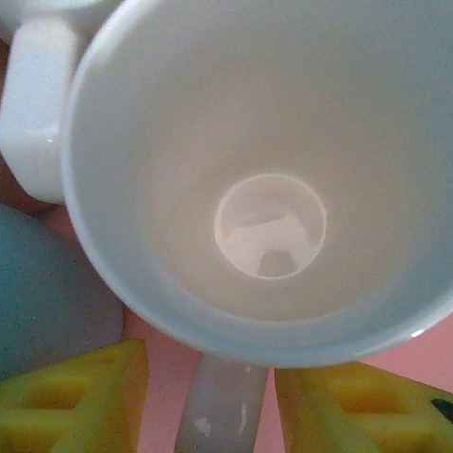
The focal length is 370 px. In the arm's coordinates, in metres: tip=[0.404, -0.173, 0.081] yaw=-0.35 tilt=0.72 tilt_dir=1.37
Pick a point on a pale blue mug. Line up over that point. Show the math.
Pale blue mug: pixel (16, 282)
Going straight down, the gripper lands at: (209, 360)
Error right in the picture: about -0.039 m
Error up in the picture: about 0.018 m
Picture right, in the arm's axes = (cos(yaw), sin(yaw)) = (cos(-0.35), sin(-0.35)) = (0.939, -0.343)
Picture up, in the arm's axes = (-sin(yaw), cos(yaw)) = (0.343, 0.939)
Move = error right * picture right + error up * picture up = -0.039 * (0.939, -0.343) + 0.018 * (0.343, 0.939) = (-0.030, 0.030) m
Target = tip + move = (0.404, -0.173) + (-0.030, 0.030) = (0.374, -0.143) m
Distance to move = sqrt((-0.030)^2 + 0.030^2) = 0.042 m
Lined up to begin with (within 0.02 m)? 0.042 >= 0.02, so no
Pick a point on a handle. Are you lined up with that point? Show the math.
Handle: pixel (220, 410)
Going straight down, the gripper lands at: (209, 360)
Error right in the picture: about 0.005 m
Error up in the picture: about -0.010 m
Picture right, in the arm's axes = (cos(yaw), sin(yaw)) = (cos(-0.35), sin(-0.35)) = (0.939, -0.343)
Picture up, in the arm's axes = (-sin(yaw), cos(yaw)) = (0.343, 0.939)
Move = error right * picture right + error up * picture up = 0.005 * (0.939, -0.343) + (-0.010) * (0.343, 0.939) = (0.001, -0.011) m
Target = tip + move = (0.404, -0.173) + (0.001, -0.011) = (0.405, -0.184) m
Distance to move = sqrt(0.001^2 + (-0.011)^2) = 0.011 m
Lined up (within 0.02 m)? 0.011 < 0.02, so yes
